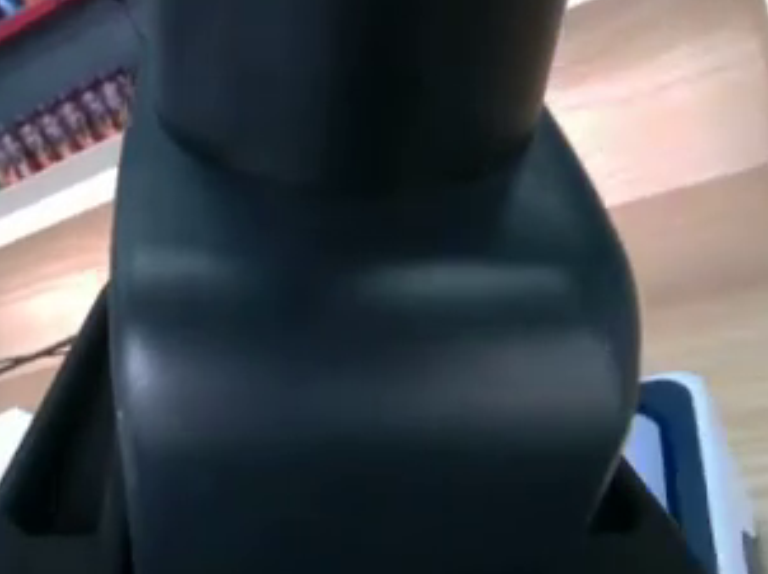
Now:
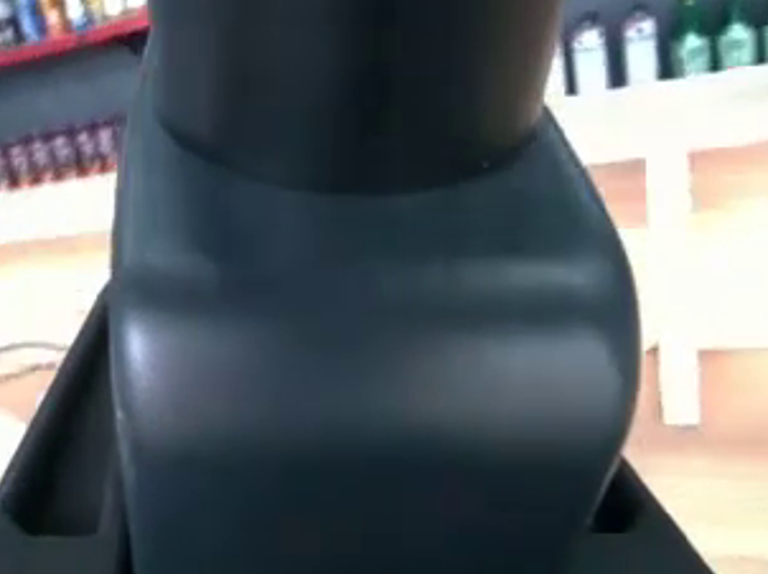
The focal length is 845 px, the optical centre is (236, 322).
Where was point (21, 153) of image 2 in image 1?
[32, 131]
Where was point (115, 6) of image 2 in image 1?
out of view
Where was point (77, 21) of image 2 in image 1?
out of view
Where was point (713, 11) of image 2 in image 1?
out of view
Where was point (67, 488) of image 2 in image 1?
on the gripper
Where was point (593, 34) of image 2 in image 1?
out of view
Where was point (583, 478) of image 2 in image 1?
on the gripper
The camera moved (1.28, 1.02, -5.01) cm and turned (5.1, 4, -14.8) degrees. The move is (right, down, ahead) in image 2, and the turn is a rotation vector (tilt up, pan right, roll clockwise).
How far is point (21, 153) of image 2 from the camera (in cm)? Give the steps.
In image 1: (32, 131)
Lens distortion: small
Without the rotation = (32, 131) rotated by (-5.1, -4, 14.8) degrees = (20, 152)
Disparity in x = 20 − 21 = -1 px, too small to triangulate
Depth by eye ≈ 223.0 cm
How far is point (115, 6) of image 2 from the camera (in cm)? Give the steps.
In image 1: out of view, so can't triangulate
Depth by eye ≈ 209.6 cm
